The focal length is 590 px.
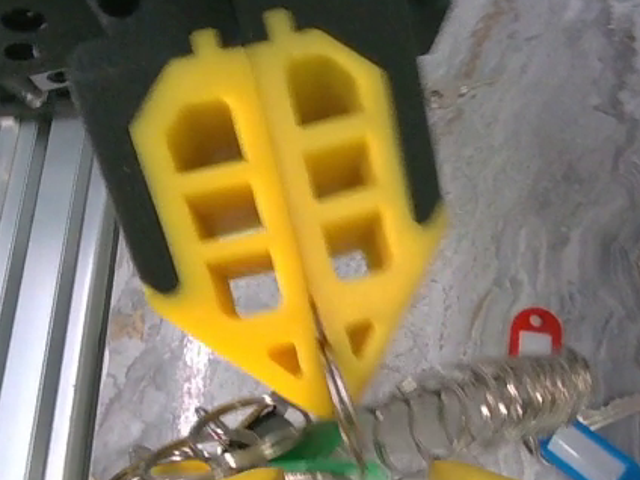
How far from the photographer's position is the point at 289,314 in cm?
9.6

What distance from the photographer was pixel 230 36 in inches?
3.63

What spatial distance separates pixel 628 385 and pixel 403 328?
101mm

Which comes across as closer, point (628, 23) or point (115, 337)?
point (115, 337)

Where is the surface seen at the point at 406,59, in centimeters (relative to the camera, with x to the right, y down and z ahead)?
(1.4, -2.8, 9.3)

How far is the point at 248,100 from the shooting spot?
0.091 m

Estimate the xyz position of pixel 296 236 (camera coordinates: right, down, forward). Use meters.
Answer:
(-0.004, -0.001, 0.094)

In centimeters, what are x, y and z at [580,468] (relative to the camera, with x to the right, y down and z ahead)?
(10.7, 9.4, 23.1)

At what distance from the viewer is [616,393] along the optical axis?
244 mm

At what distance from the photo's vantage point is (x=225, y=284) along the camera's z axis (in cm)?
10.2

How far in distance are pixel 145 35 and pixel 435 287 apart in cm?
21.0

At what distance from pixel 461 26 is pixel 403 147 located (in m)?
0.274

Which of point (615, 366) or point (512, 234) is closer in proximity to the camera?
point (615, 366)

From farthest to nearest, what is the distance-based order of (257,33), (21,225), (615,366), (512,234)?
(21,225) → (512,234) → (615,366) → (257,33)

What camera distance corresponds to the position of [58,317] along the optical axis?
0.993 ft

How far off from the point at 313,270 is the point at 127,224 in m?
0.029

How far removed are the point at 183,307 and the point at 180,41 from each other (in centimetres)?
4.0

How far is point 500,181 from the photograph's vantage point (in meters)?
0.294

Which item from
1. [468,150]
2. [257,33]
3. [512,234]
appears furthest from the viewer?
[468,150]

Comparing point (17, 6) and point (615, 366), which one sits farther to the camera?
point (615, 366)

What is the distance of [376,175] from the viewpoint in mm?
95

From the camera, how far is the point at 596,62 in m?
0.314

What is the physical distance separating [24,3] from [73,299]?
0.232 meters
